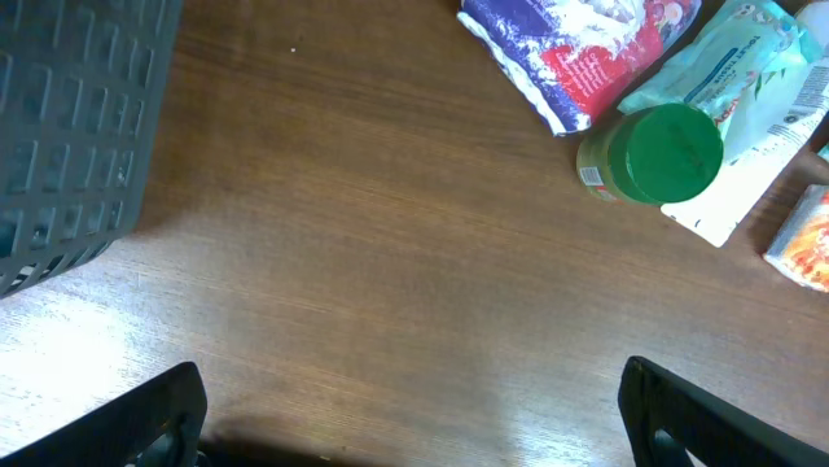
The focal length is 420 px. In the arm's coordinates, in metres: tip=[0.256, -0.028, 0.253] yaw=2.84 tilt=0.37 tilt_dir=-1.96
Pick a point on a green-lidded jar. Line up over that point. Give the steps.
Green-lidded jar: pixel (649, 162)
Where the gripper would land: (403, 248)
Offset right in the picture ~ 0.160 m
Offset up in the picture ~ 0.067 m
Picture right, in the arm's axes = (cos(yaw), sin(yaw)) = (cos(2.84), sin(2.84)) = (-0.955, 0.297)
Picture up, in the arm's axes = (-sin(yaw), cos(yaw)) = (-0.297, -0.955)
Move = offset right * picture right + offset up * picture up = 0.160 * (-0.955, 0.297) + 0.067 * (-0.297, -0.955) = (-0.173, -0.016) m
New position = tip + move = (0.256, -0.028) + (-0.173, -0.016) = (0.083, -0.044) m
Length of the move = sqrt((-0.173)**2 + (-0.016)**2) = 0.174 m
Lined up before the move (within 0.02 m)? 0.174 >= 0.02, so no
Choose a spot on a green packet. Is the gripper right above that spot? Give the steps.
Green packet: pixel (753, 40)
Where the gripper would land: (403, 248)
Offset right in the picture ~ 0.255 m
Offset up in the picture ~ 0.159 m
Picture right, in the arm's axes = (cos(yaw), sin(yaw)) = (cos(2.84), sin(2.84)) = (-0.955, 0.297)
Picture up, in the arm's axes = (-sin(yaw), cos(yaw)) = (-0.297, -0.955)
Move = offset right * picture right + offset up * picture up = 0.255 * (-0.955, 0.297) + 0.159 * (-0.297, -0.955) = (-0.291, -0.076) m
New position = tip + move = (0.256, -0.028) + (-0.291, -0.076) = (-0.035, -0.104) m
Length of the move = sqrt((-0.291)**2 + (-0.076)**2) = 0.301 m
Lined up (within 0.02 m)? 0.301 >= 0.02, so no
